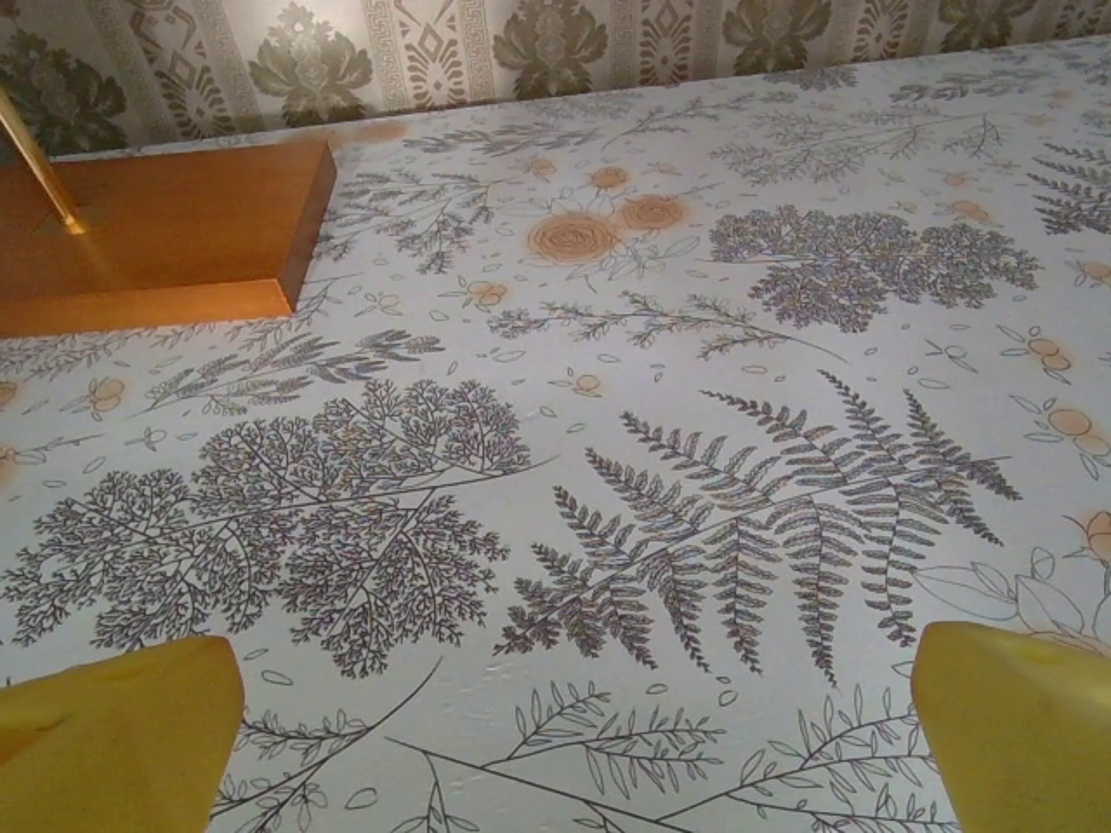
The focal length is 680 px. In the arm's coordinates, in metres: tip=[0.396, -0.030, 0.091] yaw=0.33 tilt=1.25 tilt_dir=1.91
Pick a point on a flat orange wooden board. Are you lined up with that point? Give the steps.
Flat orange wooden board: at (157, 235)
Going straight down, the gripper lands at: (590, 821)
Gap right in the picture: about -0.178 m
Gap up in the picture: about 0.220 m
Picture right, in the arm's axes = (cos(yaw), sin(yaw)) = (cos(0.33), sin(0.33)) = (0.946, 0.324)
Picture up, in the arm's axes = (-sin(yaw), cos(yaw)) = (-0.324, 0.946)
Move = gap right * picture right + gap up * picture up = -0.178 * (0.946, 0.324) + 0.220 * (-0.324, 0.946) = (-0.240, 0.150) m
Goal = tip + move = (0.396, -0.030) + (-0.240, 0.150) = (0.156, 0.120) m
Distance to move = sqrt((-0.240)^2 + 0.150^2) = 0.283 m
Lined up (within 0.02 m)? 0.283 >= 0.02, so no
